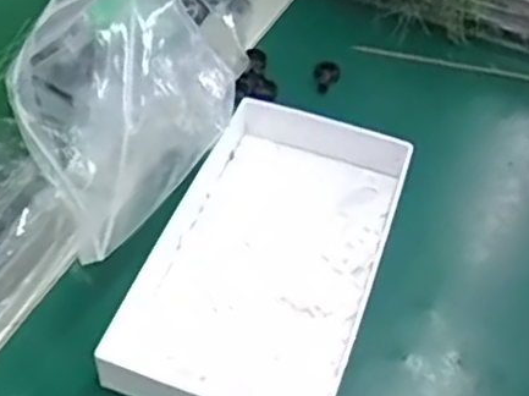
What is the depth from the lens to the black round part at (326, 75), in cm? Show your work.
Opposite edges: (325, 60), (325, 94)
Real span parallel to the image plane ≈ 2.1 cm
Apparent span = 94 - 60 = 34 px
Focal length ≈ 780 px
Depth = focal length * real span / apparent span = 780 * 2.1 / 34 = 48.2 cm
